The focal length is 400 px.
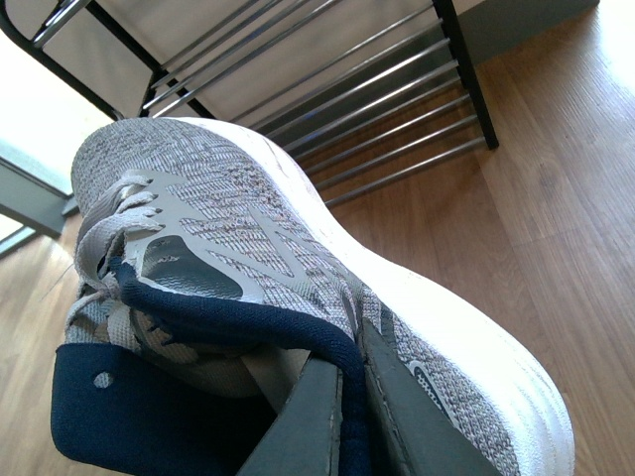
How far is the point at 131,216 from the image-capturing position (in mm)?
128

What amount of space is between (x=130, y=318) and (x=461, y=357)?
94mm

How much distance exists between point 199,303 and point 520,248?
1.934ft

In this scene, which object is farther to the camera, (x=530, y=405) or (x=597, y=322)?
(x=597, y=322)

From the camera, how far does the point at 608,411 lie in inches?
17.19

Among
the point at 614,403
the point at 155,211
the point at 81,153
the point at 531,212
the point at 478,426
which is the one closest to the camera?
the point at 478,426

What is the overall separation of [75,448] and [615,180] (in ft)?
2.223

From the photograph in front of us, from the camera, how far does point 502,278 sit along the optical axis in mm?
567

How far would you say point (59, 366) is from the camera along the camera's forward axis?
0.119 metres

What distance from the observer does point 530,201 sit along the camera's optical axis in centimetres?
60.4

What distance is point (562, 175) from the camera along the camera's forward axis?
1.962ft

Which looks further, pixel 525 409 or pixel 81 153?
pixel 81 153

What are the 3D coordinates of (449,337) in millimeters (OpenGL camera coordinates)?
(37, -27, -112)

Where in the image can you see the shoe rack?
(327, 110)

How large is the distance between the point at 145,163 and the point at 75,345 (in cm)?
8.1

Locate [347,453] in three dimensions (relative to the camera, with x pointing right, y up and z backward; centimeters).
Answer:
(0.6, -4.0, -7.4)

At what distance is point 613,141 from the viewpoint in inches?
22.95

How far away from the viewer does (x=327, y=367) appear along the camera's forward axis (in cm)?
7.7
